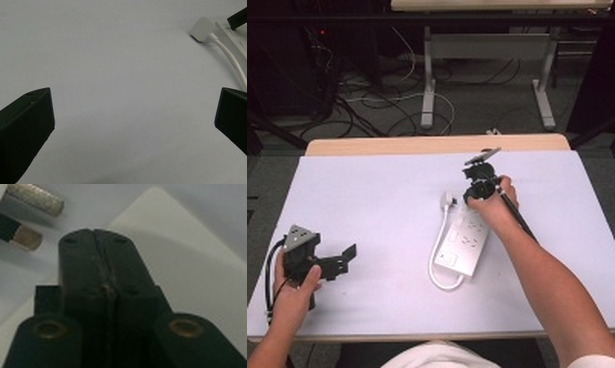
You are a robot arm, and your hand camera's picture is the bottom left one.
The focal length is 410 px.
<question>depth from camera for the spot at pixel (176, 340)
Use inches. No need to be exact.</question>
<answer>around 3 in</answer>
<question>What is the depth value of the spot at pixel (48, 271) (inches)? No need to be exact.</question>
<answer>around 6 in</answer>
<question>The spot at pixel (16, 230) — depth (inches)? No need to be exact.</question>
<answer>around 5 in</answer>
